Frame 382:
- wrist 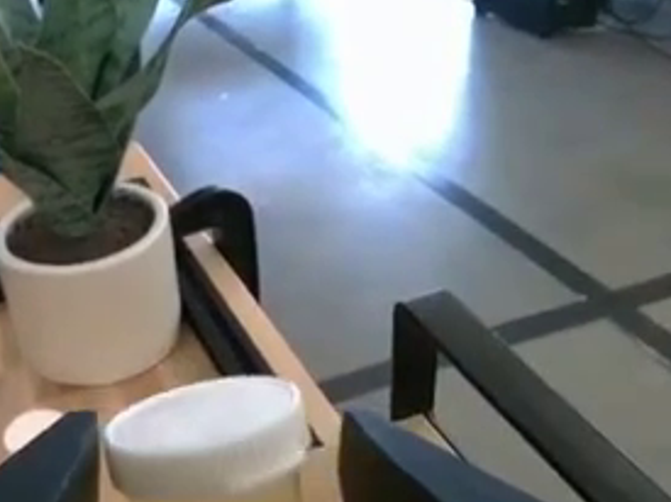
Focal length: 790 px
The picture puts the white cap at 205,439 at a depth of 0.10 m.
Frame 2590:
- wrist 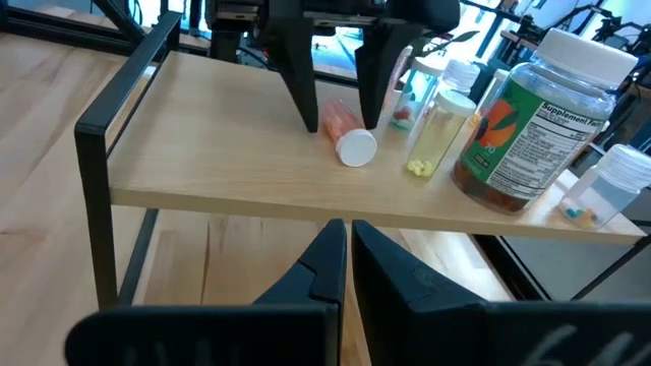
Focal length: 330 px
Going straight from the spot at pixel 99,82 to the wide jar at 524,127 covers 0.56 m.
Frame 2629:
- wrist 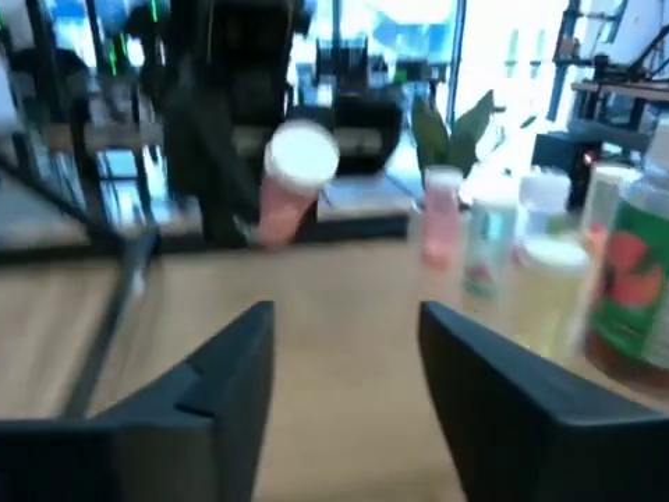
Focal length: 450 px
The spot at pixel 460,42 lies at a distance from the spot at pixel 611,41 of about 1.19 m.
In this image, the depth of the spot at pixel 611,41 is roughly 3.66 m.
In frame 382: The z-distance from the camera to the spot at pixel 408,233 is 2.29 m.
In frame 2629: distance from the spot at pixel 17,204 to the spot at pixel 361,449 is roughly 0.71 m
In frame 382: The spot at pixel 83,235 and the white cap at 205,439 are 0.33 m apart.
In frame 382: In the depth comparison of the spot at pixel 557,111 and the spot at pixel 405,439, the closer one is the spot at pixel 405,439.
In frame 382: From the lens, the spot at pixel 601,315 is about 1.96 m away.
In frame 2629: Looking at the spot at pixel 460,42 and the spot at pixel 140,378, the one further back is the spot at pixel 460,42.
